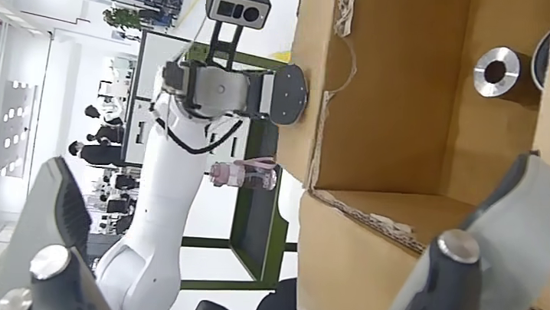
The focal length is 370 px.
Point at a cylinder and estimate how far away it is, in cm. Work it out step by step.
Location: (502, 74)
Endpoints: (474, 68), (530, 78)
Size in pixels = sqrt((530 - 474)^2 + (78 - 68)^2) = 57 px
True size ≈ 4.1 cm
Distance = focal length * true size / size in pixels = 370 * 4.1 / 57 = 26.6 cm
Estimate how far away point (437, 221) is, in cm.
25.8
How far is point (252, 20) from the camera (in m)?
0.398
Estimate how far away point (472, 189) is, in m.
0.335
